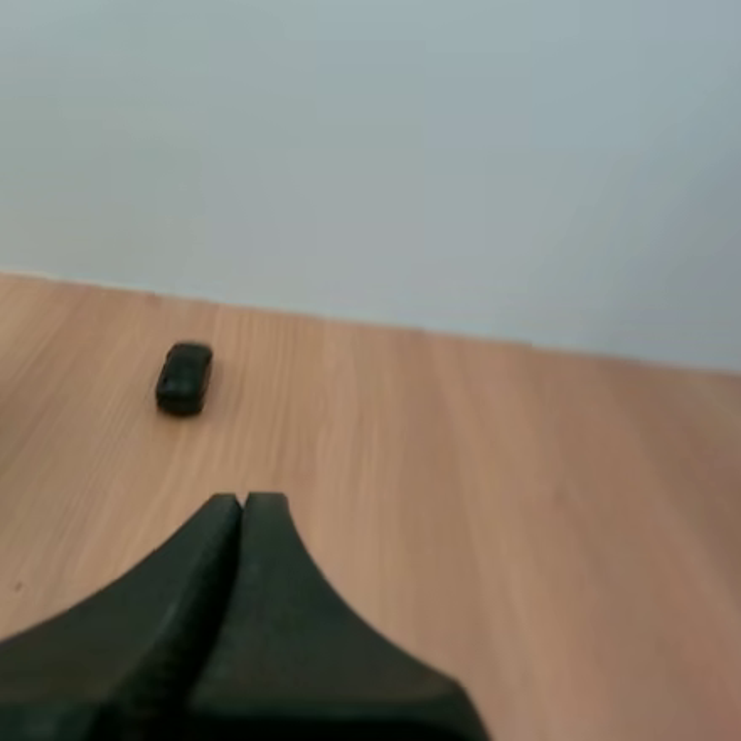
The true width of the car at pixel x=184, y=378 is 2.9 cm.
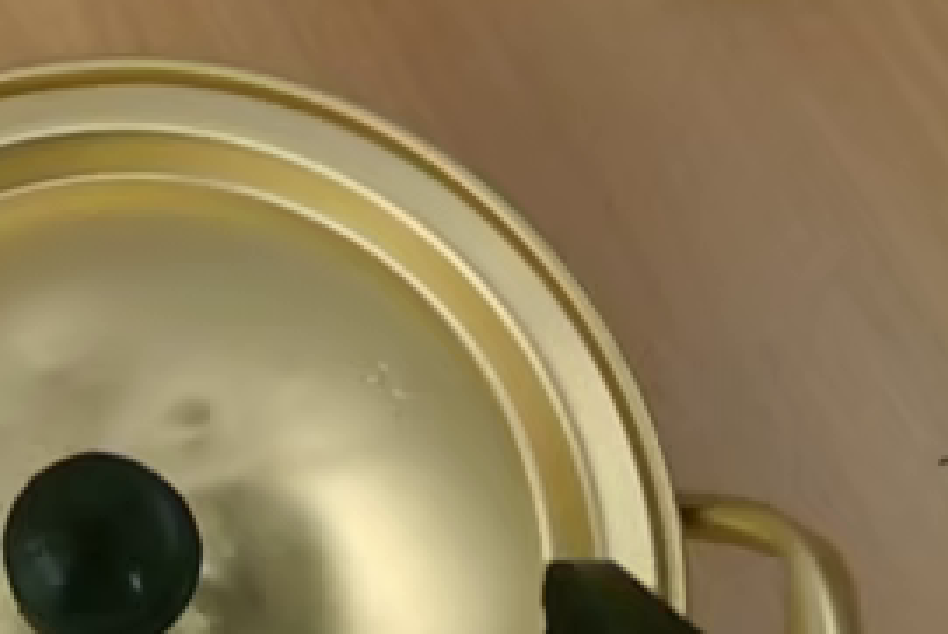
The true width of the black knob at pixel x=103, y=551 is 2.5 cm.
